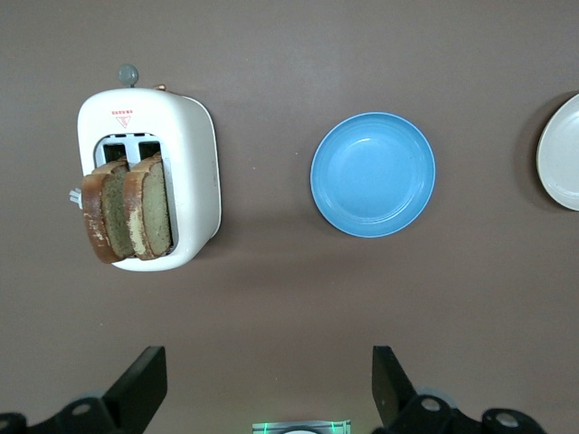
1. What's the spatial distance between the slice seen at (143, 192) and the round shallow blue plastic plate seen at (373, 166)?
35.8 cm
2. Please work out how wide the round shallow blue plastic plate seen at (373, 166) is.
19.6 cm
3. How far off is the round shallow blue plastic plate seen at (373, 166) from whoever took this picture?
56.7 cm
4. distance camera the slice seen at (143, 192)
35.4 cm
